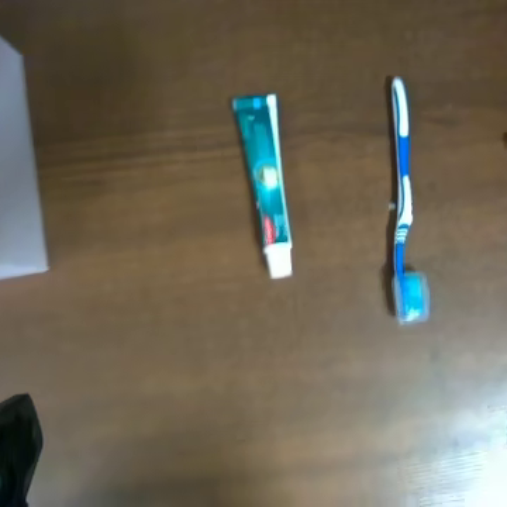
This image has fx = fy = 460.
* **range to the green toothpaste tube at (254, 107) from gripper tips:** 31.1 centimetres
